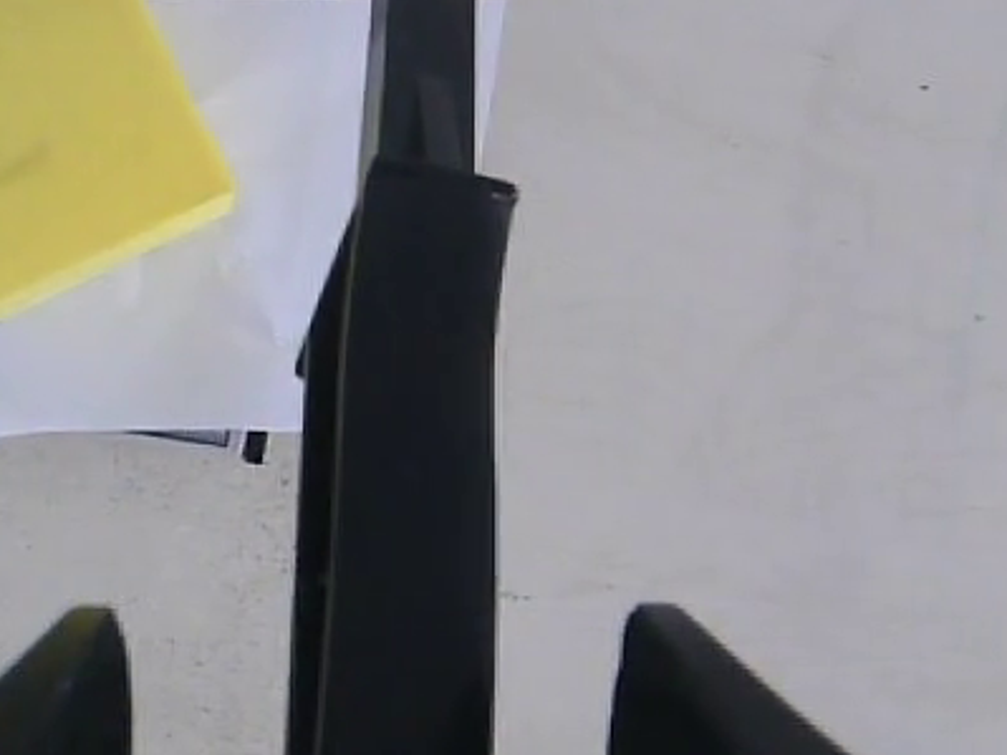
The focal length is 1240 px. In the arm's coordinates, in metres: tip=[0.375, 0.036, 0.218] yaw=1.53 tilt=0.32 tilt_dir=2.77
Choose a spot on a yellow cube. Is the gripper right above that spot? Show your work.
Yellow cube: at (13, 97)
Spot straight below the gripper: (375, 690)
Offset right in the image ≈ -0.054 m
Offset up in the image ≈ 0.075 m
Image right, in the arm's axes = (cos(yaw), sin(yaw)) = (cos(1.53), sin(1.53)) = (0.041, 0.999)
Image up, in the arm's axes = (-sin(yaw), cos(yaw)) = (-0.999, 0.041)
Move = offset right · image right + offset up · image up = -0.054 · (0.041, 0.999) + 0.075 · (-0.999, 0.041) = (-0.077, -0.051) m
New position = tip + move = (0.375, 0.036) + (-0.077, -0.051) = (0.298, -0.015) m
Distance to move = √((-0.077)² + (-0.051)²) = 0.092 m
Lined up (within 0.02 m)? 0.092 ≥ 0.02, so no
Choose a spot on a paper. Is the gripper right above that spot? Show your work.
Paper: at (180, 339)
Spot straight below the gripper: (375, 690)
Offset right in the image ≈ -0.025 m
Offset up in the image ≈ 0.027 m
Image right, in the arm's axes = (cos(yaw), sin(yaw)) = (cos(1.53), sin(1.53)) = (0.041, 0.999)
Image up, in the arm's axes = (-sin(yaw), cos(yaw)) = (-0.999, 0.041)
Move = offset right · image right + offset up · image up = -0.025 · (0.041, 0.999) + 0.027 · (-0.999, 0.041) = (-0.028, -0.024) m
New position = tip + move = (0.375, 0.036) + (-0.028, -0.024) = (0.347, 0.012) m
Distance to move = √((-0.028)² + (-0.024)²) = 0.037 m
Lined up (within 0.02 m)? 0.037 ≥ 0.02, so no
